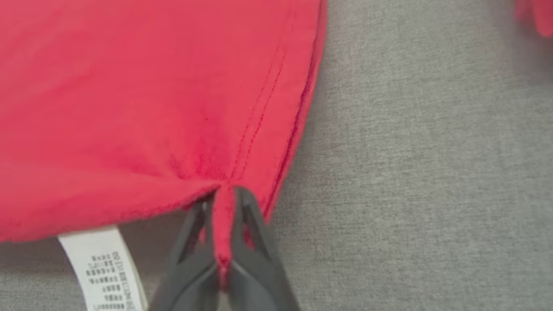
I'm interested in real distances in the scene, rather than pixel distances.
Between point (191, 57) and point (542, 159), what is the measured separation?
15.3 cm

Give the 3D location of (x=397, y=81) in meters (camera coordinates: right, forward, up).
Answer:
(0.051, 0.182, 0.032)

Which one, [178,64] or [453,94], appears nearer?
[453,94]

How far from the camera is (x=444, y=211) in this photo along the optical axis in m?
0.151

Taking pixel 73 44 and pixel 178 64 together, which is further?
pixel 73 44

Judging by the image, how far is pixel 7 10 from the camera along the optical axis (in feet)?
1.045

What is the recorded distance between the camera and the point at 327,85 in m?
0.189

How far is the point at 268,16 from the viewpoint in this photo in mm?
205

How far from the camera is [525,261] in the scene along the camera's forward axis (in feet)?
0.451

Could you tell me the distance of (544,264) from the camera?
0.135 meters

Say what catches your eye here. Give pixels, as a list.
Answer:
- white label [104,274]

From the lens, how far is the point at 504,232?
143 mm

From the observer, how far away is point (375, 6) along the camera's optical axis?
8.19 inches

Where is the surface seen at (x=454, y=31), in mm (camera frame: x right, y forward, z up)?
(76, 189, 54)

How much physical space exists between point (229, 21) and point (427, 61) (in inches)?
3.81

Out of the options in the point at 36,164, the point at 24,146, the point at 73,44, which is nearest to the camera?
the point at 36,164

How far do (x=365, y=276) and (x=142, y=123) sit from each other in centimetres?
11.3

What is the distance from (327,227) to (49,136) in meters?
0.145
